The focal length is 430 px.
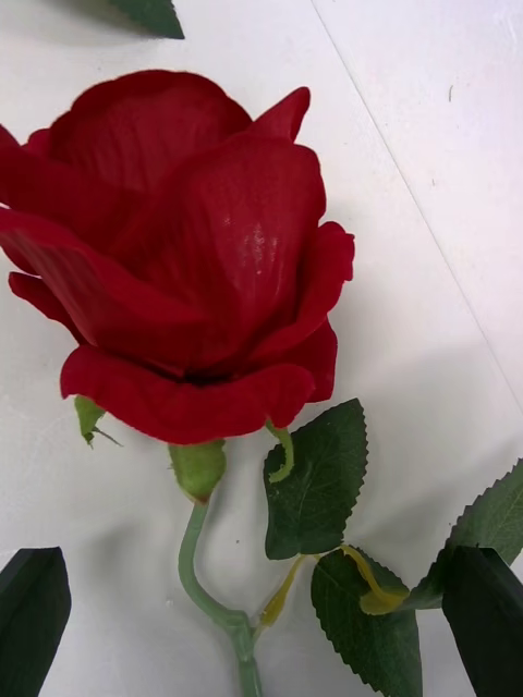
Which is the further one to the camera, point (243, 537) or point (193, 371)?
point (243, 537)

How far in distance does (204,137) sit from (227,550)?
114mm

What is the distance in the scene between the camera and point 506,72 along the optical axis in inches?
6.46

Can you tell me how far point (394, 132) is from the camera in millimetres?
153

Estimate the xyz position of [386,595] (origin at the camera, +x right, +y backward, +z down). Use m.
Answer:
(0.036, -0.121, 0.070)

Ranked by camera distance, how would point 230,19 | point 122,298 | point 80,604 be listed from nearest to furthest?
point 122,298 < point 80,604 < point 230,19

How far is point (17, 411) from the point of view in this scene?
123 millimetres

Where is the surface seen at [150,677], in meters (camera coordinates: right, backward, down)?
(-0.032, -0.125, 0.097)

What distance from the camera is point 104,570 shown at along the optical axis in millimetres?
124

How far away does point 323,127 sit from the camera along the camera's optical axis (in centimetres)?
14.8

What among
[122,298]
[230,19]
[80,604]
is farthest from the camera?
[230,19]

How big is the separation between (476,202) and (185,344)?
0.134 meters

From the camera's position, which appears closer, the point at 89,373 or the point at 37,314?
the point at 89,373

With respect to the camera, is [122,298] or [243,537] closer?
[122,298]

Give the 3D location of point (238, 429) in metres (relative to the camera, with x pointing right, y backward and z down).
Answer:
(-0.003, -0.071, 0.013)

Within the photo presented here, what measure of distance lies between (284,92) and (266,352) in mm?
109

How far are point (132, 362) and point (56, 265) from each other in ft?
0.071

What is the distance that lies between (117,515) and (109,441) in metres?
0.022

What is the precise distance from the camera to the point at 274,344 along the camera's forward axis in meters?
0.084

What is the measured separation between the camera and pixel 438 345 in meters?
0.150

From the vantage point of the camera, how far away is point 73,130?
79 millimetres

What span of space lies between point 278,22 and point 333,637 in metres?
0.202

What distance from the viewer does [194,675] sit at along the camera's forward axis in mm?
127
